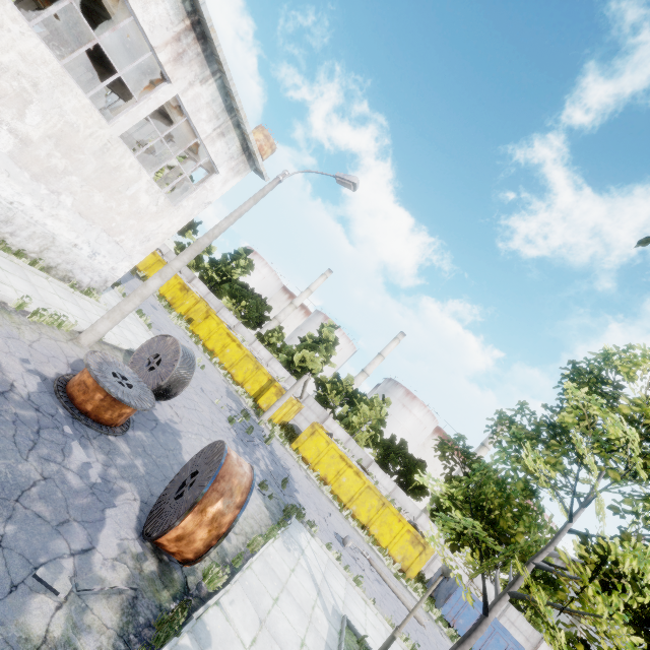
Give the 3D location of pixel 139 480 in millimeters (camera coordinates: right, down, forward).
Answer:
(-4157, 3496, 7289)

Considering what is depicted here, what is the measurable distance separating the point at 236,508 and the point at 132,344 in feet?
35.3

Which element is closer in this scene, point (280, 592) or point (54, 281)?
point (280, 592)

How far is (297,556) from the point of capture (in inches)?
426

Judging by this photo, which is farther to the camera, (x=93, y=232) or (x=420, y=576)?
(x=420, y=576)

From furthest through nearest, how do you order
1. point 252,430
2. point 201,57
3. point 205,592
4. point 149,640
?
point 252,430 > point 201,57 > point 205,592 > point 149,640

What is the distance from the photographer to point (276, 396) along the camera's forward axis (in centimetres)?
2623

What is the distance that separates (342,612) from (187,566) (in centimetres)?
715

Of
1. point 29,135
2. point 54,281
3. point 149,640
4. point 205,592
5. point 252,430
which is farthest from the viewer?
point 252,430

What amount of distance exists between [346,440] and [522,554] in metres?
24.1

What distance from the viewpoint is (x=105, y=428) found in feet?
25.3

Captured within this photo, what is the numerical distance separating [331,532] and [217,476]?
12792 mm

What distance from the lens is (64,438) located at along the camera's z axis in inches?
254

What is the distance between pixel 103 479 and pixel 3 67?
10690mm

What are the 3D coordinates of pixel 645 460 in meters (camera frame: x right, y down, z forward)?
(7.34, 3.11, 7.45)

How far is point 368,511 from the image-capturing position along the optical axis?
2273 cm

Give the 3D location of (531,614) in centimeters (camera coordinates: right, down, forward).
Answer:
(1928, 2704, 3031)

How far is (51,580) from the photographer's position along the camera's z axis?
4.17 metres

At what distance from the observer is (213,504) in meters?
5.80

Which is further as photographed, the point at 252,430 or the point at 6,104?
the point at 252,430

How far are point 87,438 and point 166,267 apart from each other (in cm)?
583

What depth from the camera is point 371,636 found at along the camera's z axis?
10617 millimetres

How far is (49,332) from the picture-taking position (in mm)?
9164
